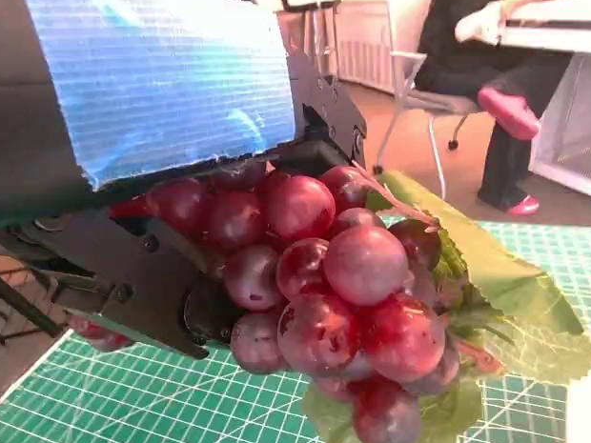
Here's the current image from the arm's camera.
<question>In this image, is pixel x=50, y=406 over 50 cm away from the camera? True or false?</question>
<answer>False.</answer>
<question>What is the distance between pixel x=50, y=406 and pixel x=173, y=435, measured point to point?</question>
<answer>Looks like 9.2 cm.</answer>
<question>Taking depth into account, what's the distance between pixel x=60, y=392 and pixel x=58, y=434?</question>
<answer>They're about 3.4 cm apart.</answer>
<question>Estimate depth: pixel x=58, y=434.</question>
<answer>Its depth is about 21.9 cm.</answer>
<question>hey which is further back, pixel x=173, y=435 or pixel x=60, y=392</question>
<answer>Pixel x=60, y=392 is the farther one.</answer>
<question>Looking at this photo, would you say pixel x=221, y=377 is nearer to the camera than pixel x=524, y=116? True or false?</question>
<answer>True.</answer>
